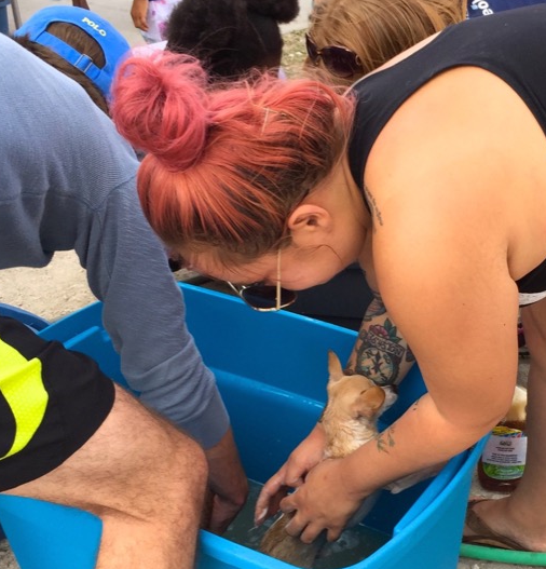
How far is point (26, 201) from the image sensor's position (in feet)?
3.11

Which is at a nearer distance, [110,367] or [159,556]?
[159,556]

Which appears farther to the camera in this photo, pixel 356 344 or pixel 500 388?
pixel 356 344

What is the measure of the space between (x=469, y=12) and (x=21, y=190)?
916 mm

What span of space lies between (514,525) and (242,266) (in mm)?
841

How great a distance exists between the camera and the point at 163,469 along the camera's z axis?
3.11ft

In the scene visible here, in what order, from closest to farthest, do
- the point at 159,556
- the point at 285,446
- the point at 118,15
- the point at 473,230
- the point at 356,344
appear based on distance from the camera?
1. the point at 473,230
2. the point at 159,556
3. the point at 356,344
4. the point at 285,446
5. the point at 118,15

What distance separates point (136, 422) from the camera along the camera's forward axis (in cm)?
91

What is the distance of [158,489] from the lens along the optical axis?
37.2 inches

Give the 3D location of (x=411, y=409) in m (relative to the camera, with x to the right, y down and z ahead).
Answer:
(0.18, 0.16, 1.01)

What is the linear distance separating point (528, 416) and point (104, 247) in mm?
765

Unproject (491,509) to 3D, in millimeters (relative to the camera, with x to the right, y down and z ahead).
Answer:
(409, 420, 1484)

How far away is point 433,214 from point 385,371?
0.62 m

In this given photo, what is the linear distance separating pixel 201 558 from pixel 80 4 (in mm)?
3746

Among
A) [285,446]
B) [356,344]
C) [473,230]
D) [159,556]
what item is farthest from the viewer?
[285,446]

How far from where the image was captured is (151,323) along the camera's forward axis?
1068mm

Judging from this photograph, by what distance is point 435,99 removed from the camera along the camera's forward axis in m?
0.80

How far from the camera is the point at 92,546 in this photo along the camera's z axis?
42.9 inches

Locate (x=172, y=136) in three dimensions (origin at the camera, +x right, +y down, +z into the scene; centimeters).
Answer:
(-10, -15, 82)

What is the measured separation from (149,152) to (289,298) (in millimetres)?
283

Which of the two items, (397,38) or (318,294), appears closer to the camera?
(397,38)

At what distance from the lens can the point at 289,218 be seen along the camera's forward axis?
2.79 feet

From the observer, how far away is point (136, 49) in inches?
43.4
